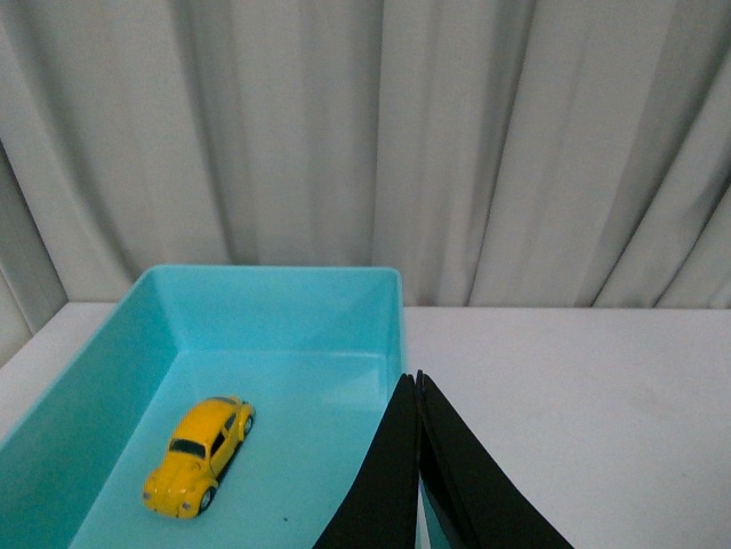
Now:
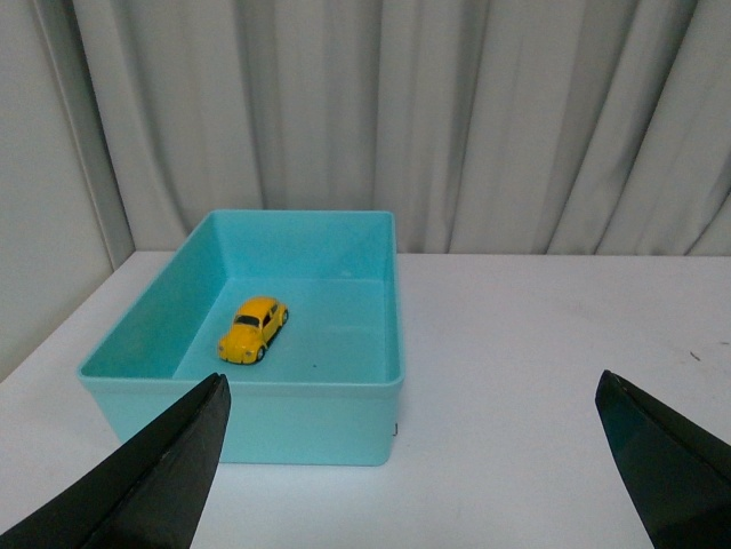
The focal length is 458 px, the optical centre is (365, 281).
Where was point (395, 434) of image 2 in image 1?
hidden
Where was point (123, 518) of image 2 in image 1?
on the gripper
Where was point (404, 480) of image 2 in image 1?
hidden
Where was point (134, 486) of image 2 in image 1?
on the gripper
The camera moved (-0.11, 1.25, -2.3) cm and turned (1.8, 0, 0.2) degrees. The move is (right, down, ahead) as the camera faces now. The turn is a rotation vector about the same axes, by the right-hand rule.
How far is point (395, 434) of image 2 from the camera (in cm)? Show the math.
Same point in image 1: hidden, so can't triangulate
Depth by eye ≈ 40.7 cm
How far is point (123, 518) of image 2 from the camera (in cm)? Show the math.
Same point in image 1: it moves with the camera, so can't triangulate
Depth by eye ≈ 6.4 cm
